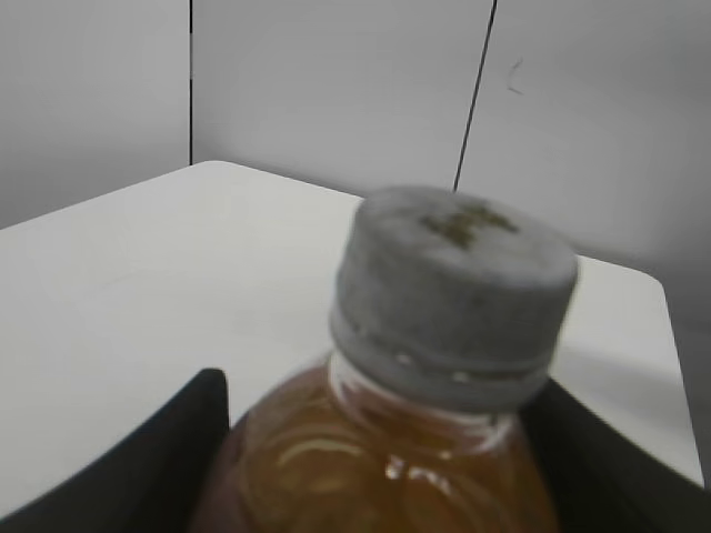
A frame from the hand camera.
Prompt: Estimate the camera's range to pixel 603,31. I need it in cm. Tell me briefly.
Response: The camera is separated from pixel 603,31 by 55.3 cm.

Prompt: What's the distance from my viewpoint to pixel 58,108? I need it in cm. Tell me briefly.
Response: Measured from the camera, pixel 58,108 is 61.9 cm away.

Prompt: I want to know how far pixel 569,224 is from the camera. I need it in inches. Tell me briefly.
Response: From the viewpoint of this photo, pixel 569,224 is 25.0 in away.

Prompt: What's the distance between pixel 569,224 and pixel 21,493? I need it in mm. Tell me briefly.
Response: The actual distance between pixel 569,224 and pixel 21,493 is close to 571 mm.

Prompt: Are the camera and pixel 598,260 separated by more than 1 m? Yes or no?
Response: no

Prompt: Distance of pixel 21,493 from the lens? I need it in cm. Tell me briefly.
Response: Pixel 21,493 is at a depth of 26.6 cm.

